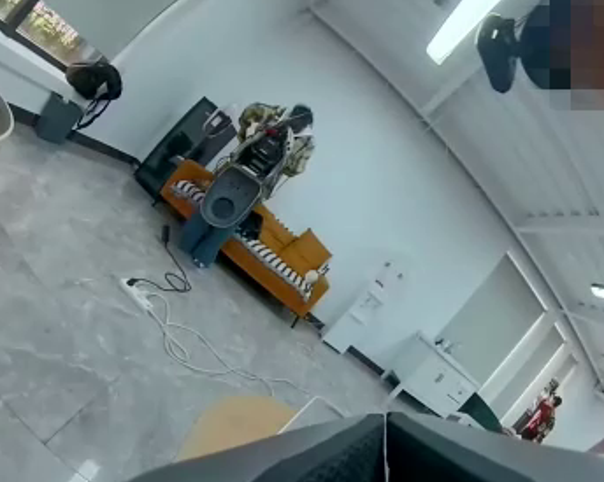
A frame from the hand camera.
closest to lens, the spot at [283, 67] or the spot at [485, 104]: The spot at [485, 104]
camera depth of the spot at [360, 321]: 9 ft
depth to the spot at [418, 93]: 10 ft
range to the spot at [383, 81]: 10 ft
range to the spot at [318, 281]: 9 ft
